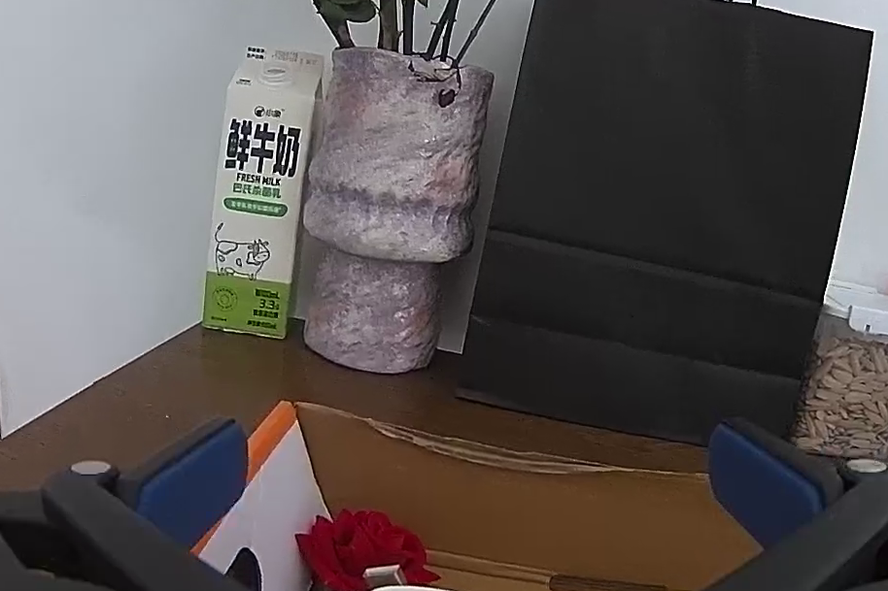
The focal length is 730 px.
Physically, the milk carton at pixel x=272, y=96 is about 23 cm in length.
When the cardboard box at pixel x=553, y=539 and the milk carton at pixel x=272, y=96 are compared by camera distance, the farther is the milk carton.
